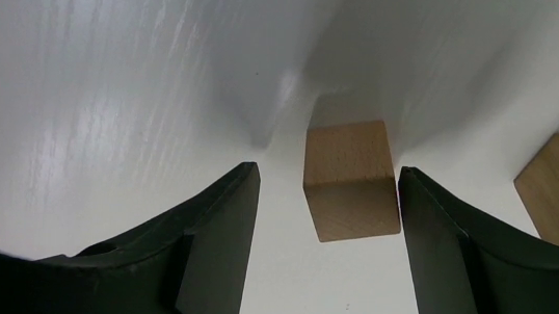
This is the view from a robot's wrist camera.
1. What's the left-right separation from the fingertips to the wood block at (349,172) (cm)?
0.8 centimetres right
2. Give me the depth of the wood block at (349,172).
a: 8.1 centimetres b: 13.0 centimetres
b
